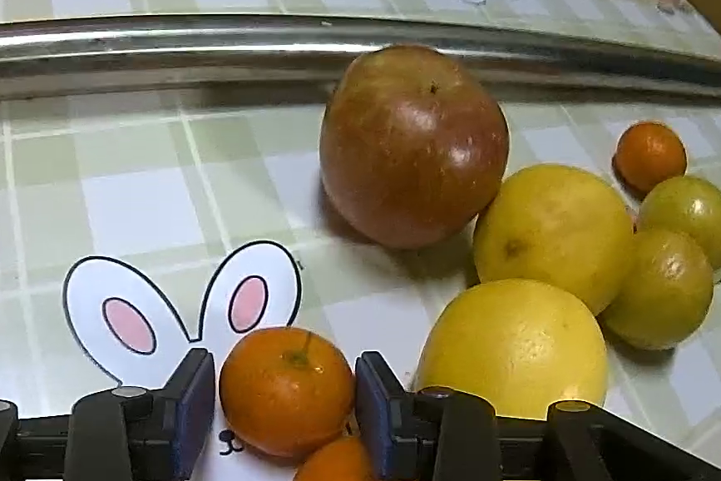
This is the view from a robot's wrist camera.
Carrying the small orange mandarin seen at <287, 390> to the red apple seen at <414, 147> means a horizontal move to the right in the frame.
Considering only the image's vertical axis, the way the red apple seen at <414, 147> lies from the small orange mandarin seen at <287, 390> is up.
